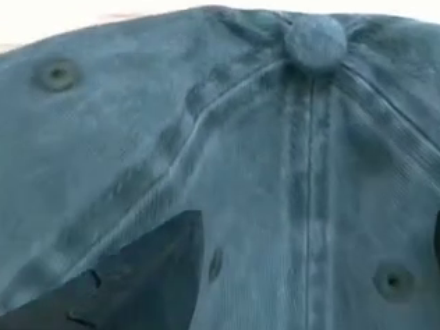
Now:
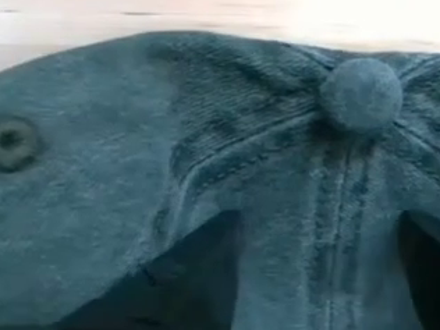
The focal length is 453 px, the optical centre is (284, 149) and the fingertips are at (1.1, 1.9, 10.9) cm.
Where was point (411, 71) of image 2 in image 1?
[353, 25]
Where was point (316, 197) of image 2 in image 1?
[290, 131]
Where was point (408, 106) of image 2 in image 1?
[354, 53]
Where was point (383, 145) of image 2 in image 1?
[337, 85]
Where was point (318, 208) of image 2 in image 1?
[292, 141]
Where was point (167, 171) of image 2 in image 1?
[181, 106]
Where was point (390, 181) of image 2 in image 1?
[345, 117]
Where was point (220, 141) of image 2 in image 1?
[220, 87]
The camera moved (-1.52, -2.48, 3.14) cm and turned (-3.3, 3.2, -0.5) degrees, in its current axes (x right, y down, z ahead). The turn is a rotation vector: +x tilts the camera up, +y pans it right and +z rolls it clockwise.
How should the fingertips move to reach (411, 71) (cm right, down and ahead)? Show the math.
Match in image 1: (353, 25)
Lens distortion: small
Corrected for the turn = (353, 25) rotated by (3.3, -3.2, 0.5) degrees = (329, -2)
Shift in x = 329 - 411 = -82 px
Pixels from centre = 329 - 284 = 45 px
Depth = (focal length * move right - pixels from centre * move ahead) / shift = (453 * (-1.52) - 45 * 3.14) / (-82) = (-688.56 - 141.3) / (-82) = -829.86 / (-82) = 10.1 cm
Right of the camera = (x - centre x) * depth / focal length = (411 - 284) * 10.1 / 453 = 2.8 cm
Down from the camera = (y - centre y) * depth / focal length = (71 - 149) * 10.1 / 453 = -1.7 cm
Offset = (right, down, depth) - fingertips = (2.8, -1.7, 10.1) - (1.1, 1.9, 10.9) = (1.7, -3.6, -0.8) cm
Would the fingertips close on that exact spot? no
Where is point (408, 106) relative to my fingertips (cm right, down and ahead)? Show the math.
Match in image 1: (354, 53)
Lens distortion: small
Corrected for the turn = (354, 53) rotated by (3.3, -3.2, 0.5) degrees = (330, 27)
Shift in y = 27 - 106 = -79 px
Pixels from centre = 27 - 149 = -122 px
Depth = (focal length * move down - pixels from centre * move ahead) / shift = (453 * (-2.48) - (-122) * 3.14) / (-79) = (-1123.44 - (-383.08)) / (-79) = -740.36 / (-79) = 9.4 cm
Right of the camera = (x - centre x) * depth / focal length = (408 - 284) * 9.4 / 453 = 2.6 cm
Down from the camera = (y - centre y) * depth / focal length = (106 - 149) * 9.4 / 453 = -0.9 cm
Offset = (right, down, depth) - fingertips = (2.6, -0.9, 9.4) - (1.1, 1.9, 10.9) = (1.5, -2.8, -1.5) cm
Would the fingertips close on that exact spot? no
